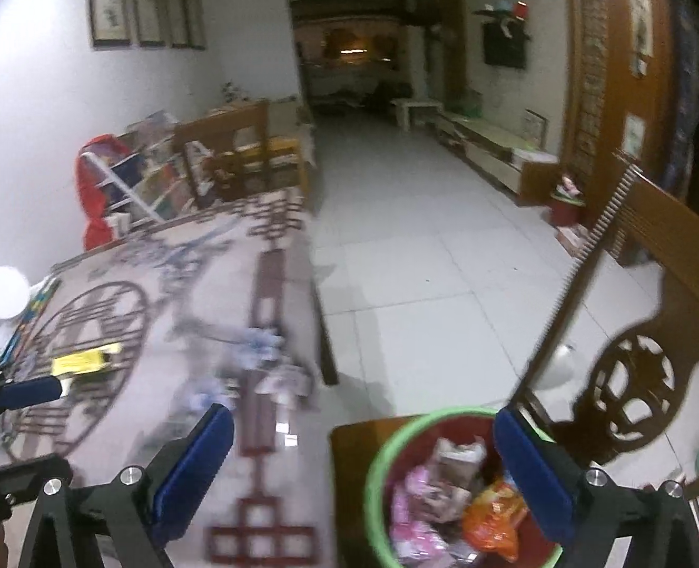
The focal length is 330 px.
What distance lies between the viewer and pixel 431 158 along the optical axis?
311.1 cm

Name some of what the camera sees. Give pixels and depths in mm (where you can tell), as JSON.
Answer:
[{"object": "pink wrapper", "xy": [416, 535], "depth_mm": 303}, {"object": "white desk lamp", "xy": [0, 291]}, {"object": "wooden chair seat", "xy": [353, 439], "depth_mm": 577}, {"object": "orange snack bag", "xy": [495, 518], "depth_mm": 308}, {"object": "patterned table", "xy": [258, 491], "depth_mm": 237}, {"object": "yellow packet", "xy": [84, 361]}]

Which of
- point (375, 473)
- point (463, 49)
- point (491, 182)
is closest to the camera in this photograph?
point (375, 473)

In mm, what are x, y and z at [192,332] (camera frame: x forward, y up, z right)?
(412, -63, -220)

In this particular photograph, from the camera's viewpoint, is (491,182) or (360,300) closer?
(360,300)

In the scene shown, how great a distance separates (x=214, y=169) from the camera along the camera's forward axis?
119.6 cm

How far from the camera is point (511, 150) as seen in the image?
2167 mm

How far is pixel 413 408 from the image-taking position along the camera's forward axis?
1.066 m

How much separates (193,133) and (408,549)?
1.424m

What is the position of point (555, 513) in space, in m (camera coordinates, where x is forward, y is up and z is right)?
(0.053, -0.056, 0.051)

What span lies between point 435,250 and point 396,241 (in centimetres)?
24.6

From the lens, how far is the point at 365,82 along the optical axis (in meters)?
4.742

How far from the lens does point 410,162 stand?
304.1cm

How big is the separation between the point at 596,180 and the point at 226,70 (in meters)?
3.634

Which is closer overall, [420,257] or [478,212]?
[420,257]

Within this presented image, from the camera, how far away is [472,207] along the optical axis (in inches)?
86.33

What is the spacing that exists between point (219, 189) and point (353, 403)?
1.003m

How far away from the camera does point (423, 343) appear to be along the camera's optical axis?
1.288 m
